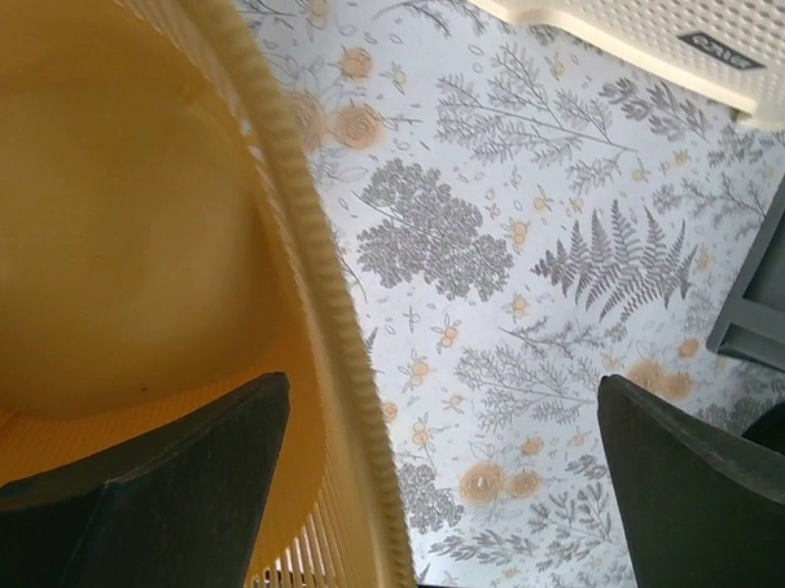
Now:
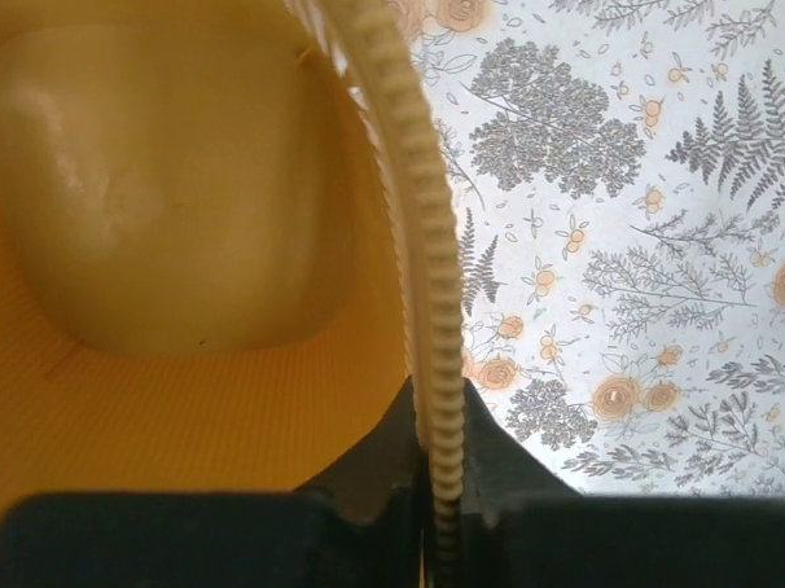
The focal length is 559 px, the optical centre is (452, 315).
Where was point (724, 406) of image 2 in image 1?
[581, 495]
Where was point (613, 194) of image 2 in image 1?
[484, 299]
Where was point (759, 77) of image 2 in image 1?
[608, 212]
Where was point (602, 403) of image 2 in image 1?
[470, 489]
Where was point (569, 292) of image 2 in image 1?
[441, 383]
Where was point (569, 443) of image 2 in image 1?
[436, 527]
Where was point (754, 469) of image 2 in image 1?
[608, 556]
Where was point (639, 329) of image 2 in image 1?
[505, 421]
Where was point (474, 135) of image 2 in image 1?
[361, 236]
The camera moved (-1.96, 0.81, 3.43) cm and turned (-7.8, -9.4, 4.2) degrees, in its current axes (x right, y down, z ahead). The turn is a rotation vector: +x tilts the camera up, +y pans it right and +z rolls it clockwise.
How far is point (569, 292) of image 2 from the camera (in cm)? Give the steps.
Match in image 1: (441, 383)
Lens distortion: small
With the camera's turn undone = (441, 383) rotated by (7.8, 9.4, -4.2) degrees = (535, 304)
Shift in x = 535 - 569 = -34 px
Pixels from centre = 535 - 452 = 83 px
Depth = (focal length × move right - pixels from centre × move ahead) / shift = (559 × (-1.96) - 83 × 3.43) / (-34) = (-1095.64 - 284.69) / (-34) = -1380.33 / (-34) = 40.6 cm
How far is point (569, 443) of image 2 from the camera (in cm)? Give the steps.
Match in image 1: (436, 527)
Lens distortion: small
With the camera's turn undone = (436, 527) rotated by (7.8, 9.4, -4.2) degrees = (539, 443)
Shift in x = 539 - 569 = -30 px
Pixels from centre = 539 - 452 = 87 px
Depth = (focal length × move right - pixels from centre × move ahead) / shift = (559 × (-1.96) - 87 × 3.43) / (-30) = (-1095.64 - 298.41) / (-30) = -1394.05 / (-30) = 46.5 cm
